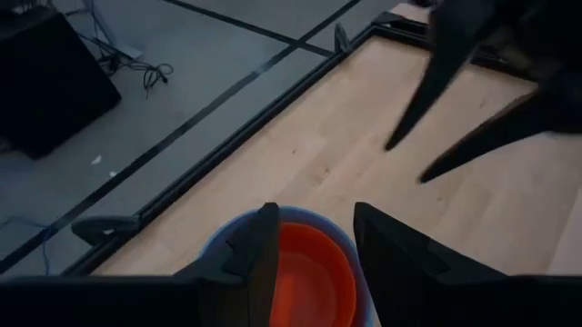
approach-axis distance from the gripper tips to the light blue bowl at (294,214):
15.7 centimetres.
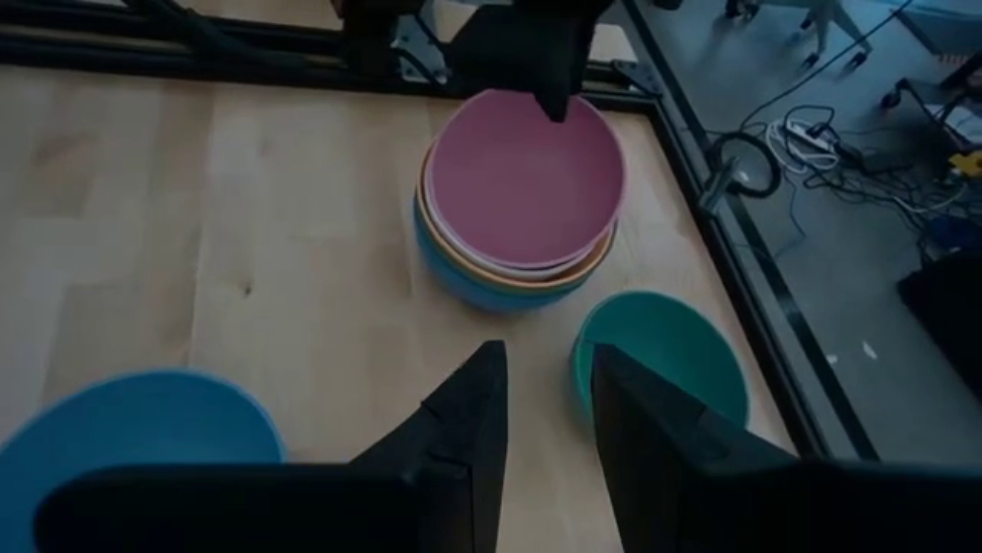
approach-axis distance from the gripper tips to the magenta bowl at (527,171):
32.4 centimetres.
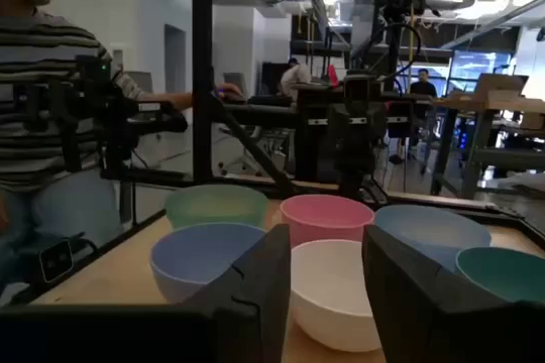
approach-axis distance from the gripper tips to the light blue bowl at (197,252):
27.2 centimetres.
